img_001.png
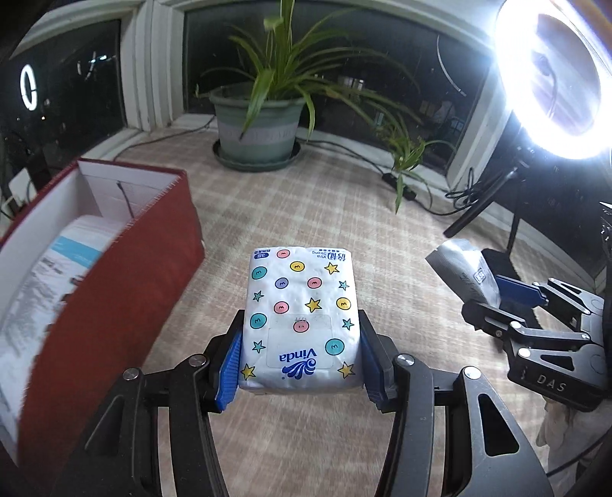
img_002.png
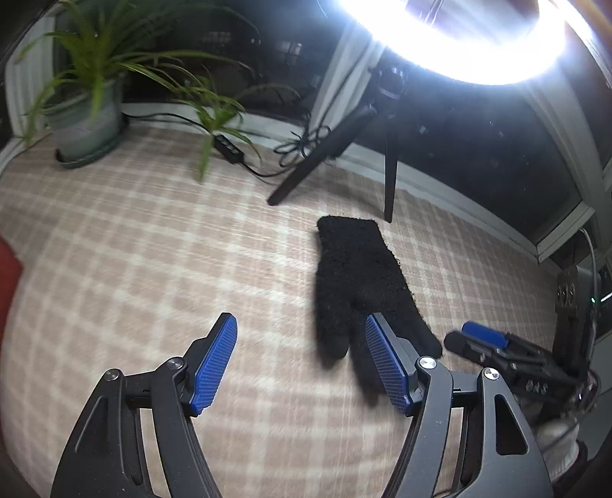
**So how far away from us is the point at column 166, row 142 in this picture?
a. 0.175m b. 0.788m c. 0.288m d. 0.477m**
c.

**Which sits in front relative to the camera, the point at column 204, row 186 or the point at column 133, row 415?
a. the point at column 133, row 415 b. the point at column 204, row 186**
a.

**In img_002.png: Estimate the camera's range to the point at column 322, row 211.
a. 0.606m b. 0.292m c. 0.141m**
b.

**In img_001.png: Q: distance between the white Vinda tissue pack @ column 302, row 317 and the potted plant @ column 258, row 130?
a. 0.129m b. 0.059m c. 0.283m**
c.

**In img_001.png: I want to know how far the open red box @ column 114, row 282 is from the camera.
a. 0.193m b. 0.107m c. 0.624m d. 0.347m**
b.

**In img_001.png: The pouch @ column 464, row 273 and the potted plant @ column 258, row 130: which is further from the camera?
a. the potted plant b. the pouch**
a.

